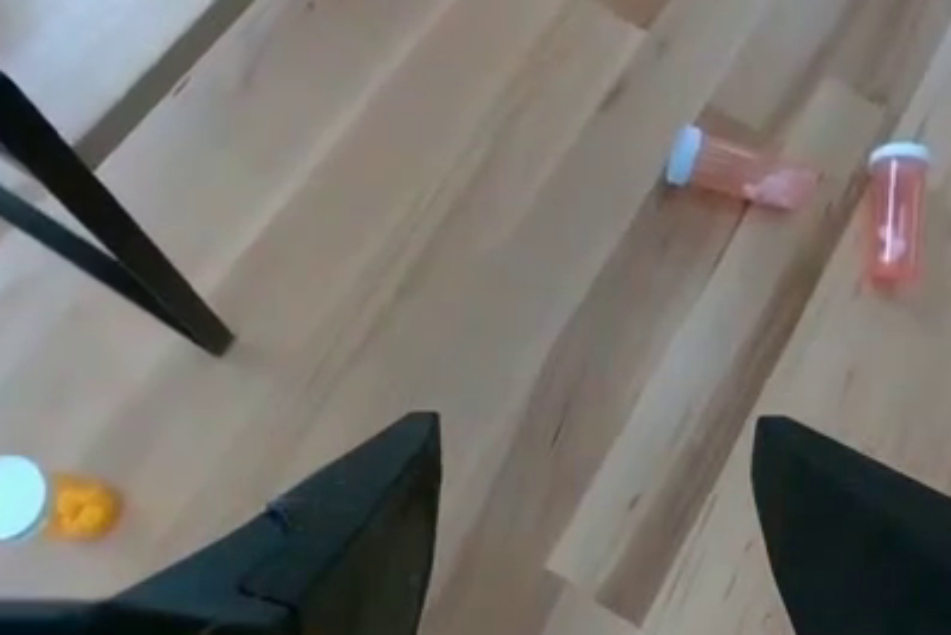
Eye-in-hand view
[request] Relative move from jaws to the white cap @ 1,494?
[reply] Left 17.8 centimeters; down 7.8 centimeters; forward 10.8 centimeters.
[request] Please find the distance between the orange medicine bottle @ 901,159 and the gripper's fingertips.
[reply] Around 30.7 centimeters.
